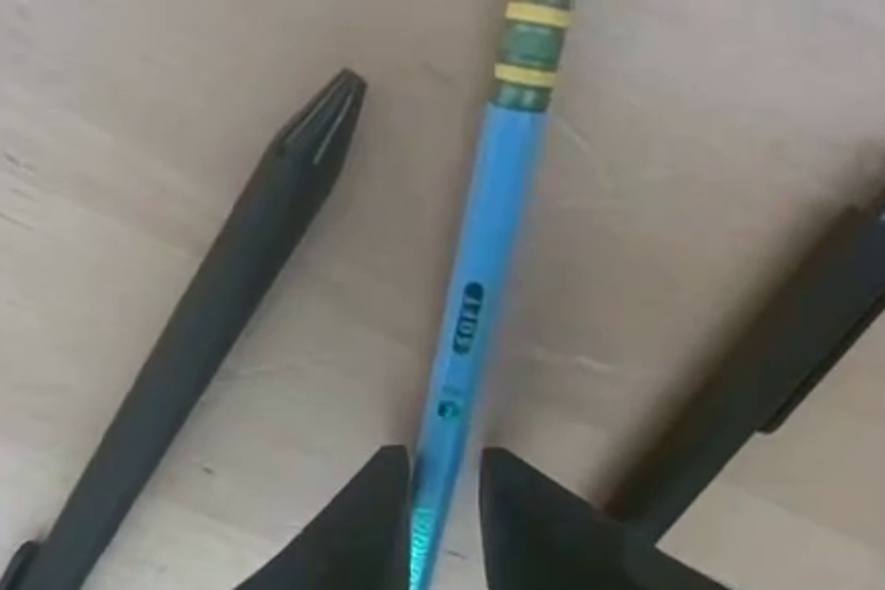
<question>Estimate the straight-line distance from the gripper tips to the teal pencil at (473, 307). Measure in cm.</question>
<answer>Around 3.0 cm.</answer>
